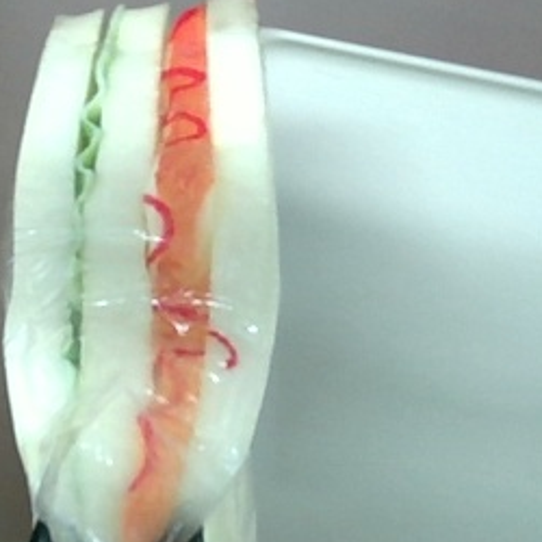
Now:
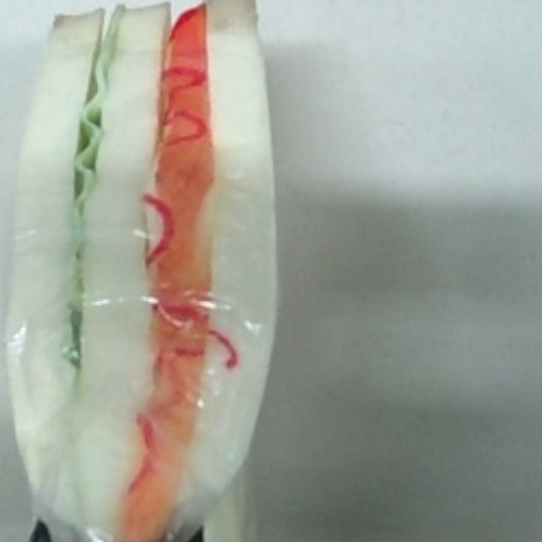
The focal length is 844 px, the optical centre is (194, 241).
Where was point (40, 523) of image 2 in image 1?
on the gripper
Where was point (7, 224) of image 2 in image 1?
[414, 300]
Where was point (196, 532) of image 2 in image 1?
on the gripper
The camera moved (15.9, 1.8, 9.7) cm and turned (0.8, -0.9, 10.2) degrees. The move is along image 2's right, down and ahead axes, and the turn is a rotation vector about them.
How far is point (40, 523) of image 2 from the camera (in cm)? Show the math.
Same point in image 1: it moves with the camera, so can't triangulate
Estimated depth ≈ 13.3 cm
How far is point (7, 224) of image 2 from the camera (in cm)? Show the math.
Same point in image 1: (414, 300)
Lens distortion: small
Corrected for the turn = (414, 300) rotated by (-0.8, 0.9, -10.2) degrees = (436, 271)
Parallax in x = 436 - 7 = 429 px
Pixels from centre = 436 - 194 = 242 px
Depth = (focal length × move right - pixels from centre × move ahead) / parallax = (844 × 15.9 - 242 × 9.7) / 429 = (13419.6 - 2347.4) / 429 = 11072.2 / 429 = 25.8 cm
